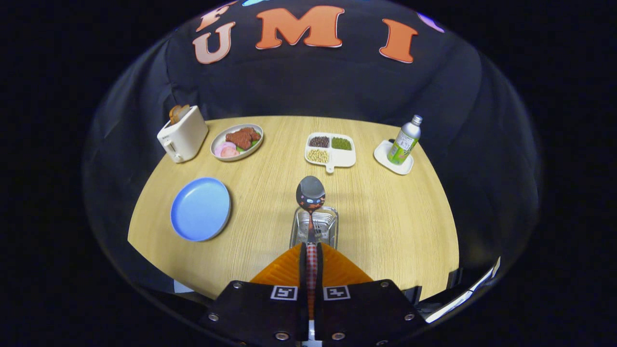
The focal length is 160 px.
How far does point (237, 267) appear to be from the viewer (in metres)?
0.260

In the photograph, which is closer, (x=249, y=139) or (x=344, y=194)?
(x=344, y=194)

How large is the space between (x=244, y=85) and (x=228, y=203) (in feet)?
2.113

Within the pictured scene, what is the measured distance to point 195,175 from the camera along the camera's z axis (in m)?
0.414

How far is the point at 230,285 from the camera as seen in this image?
5.9 cm

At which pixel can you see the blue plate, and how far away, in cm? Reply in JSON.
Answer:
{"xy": [200, 208], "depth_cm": 33.5}

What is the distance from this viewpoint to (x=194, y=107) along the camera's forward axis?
0.423 metres

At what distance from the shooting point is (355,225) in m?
0.323

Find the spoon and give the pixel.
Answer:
(311,193)

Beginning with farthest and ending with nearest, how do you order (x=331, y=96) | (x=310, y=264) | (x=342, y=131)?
(x=331, y=96), (x=342, y=131), (x=310, y=264)

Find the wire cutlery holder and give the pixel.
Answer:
(314, 226)

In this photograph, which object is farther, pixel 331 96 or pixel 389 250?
pixel 331 96

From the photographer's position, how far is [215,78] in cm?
52.3

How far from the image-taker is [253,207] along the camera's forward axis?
357 millimetres

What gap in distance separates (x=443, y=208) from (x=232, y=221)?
1.874ft

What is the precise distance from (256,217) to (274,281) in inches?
11.27

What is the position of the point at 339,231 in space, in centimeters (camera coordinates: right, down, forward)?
(5.7, 12.6, 31.6)

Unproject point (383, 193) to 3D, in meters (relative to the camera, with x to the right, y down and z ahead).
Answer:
(0.183, 0.041, 0.374)

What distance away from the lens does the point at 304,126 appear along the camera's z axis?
0.577m

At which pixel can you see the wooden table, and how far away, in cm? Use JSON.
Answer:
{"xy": [385, 217], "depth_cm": 33.1}

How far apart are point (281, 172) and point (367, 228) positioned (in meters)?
0.273
